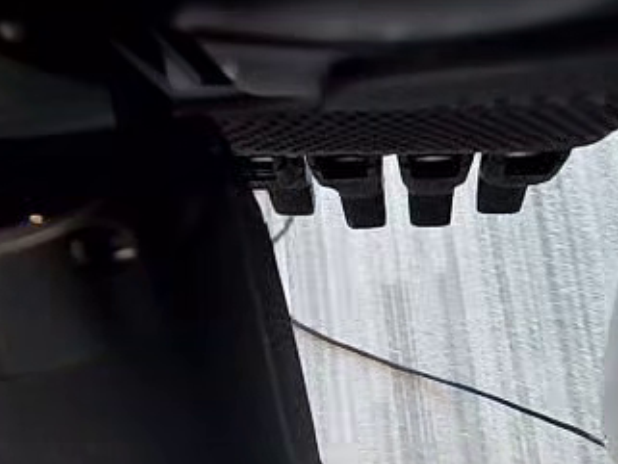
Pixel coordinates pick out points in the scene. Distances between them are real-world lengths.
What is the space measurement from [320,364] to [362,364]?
5.8cm

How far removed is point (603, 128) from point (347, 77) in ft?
0.137

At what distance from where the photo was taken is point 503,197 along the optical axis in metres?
0.133

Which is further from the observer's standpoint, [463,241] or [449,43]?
[463,241]

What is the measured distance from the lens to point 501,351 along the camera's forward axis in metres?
0.623

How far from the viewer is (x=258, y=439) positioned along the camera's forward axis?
0.194 ft

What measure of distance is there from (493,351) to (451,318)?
0.204 feet

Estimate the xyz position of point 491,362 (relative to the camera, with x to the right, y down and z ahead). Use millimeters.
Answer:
(206, 147, 625)

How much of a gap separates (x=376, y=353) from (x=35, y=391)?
0.665m

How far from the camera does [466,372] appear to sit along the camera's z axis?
635mm

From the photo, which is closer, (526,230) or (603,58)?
(603,58)

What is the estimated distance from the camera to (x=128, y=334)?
0.050 metres

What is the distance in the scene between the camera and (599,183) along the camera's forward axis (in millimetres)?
610

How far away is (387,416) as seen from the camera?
26.18 inches

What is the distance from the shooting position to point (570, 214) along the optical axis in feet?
2.039

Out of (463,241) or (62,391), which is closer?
(62,391)

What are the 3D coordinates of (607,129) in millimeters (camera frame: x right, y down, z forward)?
(41, -14, 79)

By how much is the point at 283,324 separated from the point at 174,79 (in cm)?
3.0

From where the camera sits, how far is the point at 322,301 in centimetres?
74.4

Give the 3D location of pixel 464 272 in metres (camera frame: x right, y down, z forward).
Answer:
(0.184, 0.047, 0.666)
